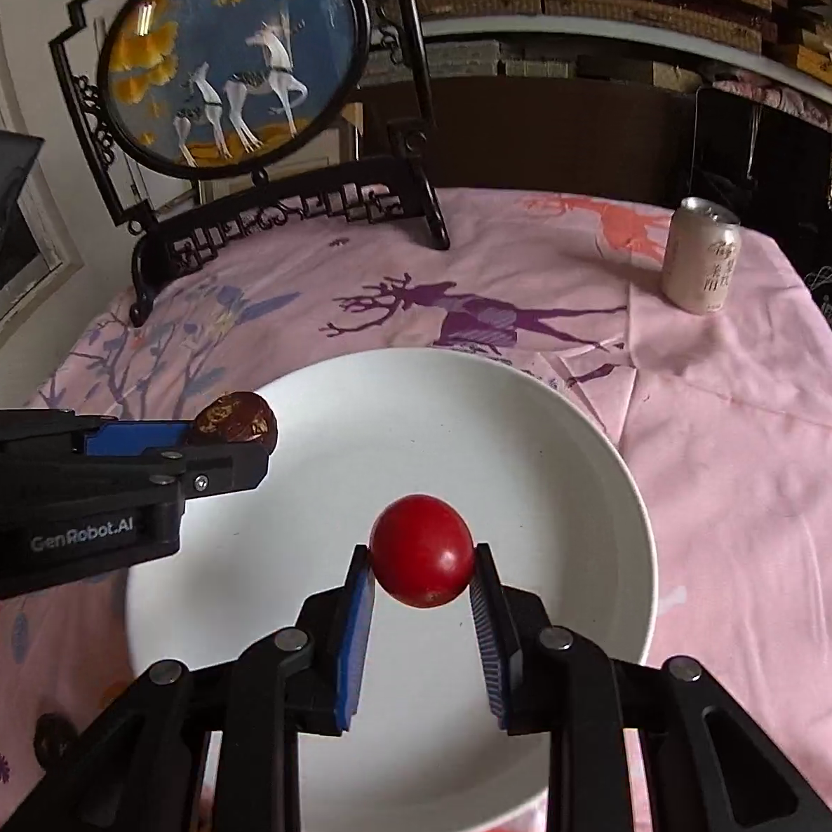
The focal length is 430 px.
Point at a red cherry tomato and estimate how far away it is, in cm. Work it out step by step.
Position in the image: (420, 546)
Endpoints: (421, 494), (421, 607)
Size in the image = 607 - 494 = 113 px
Physical size ≈ 3.1 cm
Distance from the camera = focal length · physical size / size in the image = 430 · 3.1 / 113 = 11.8 cm
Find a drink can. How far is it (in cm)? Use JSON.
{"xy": [704, 239], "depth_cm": 25.5}
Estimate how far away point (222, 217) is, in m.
0.415
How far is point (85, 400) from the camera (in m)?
0.353
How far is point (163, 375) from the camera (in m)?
0.343
